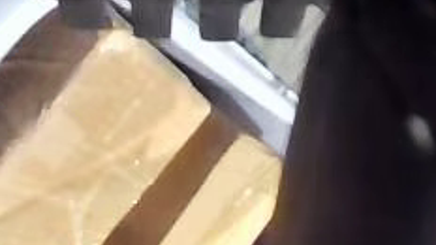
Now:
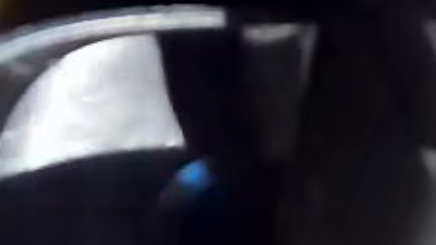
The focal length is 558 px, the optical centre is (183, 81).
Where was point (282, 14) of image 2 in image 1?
moved
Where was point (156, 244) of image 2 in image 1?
out of view
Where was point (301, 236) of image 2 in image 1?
on the gripper
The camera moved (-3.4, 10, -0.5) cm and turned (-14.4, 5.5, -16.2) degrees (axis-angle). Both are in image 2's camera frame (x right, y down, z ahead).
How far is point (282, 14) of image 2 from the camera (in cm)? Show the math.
Match in image 1: it moved, so can't triangulate
Estimated depth ≈ 7.5 cm
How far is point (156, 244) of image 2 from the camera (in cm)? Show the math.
Match in image 1: out of view, so can't triangulate
Estimated depth ≈ 12.4 cm
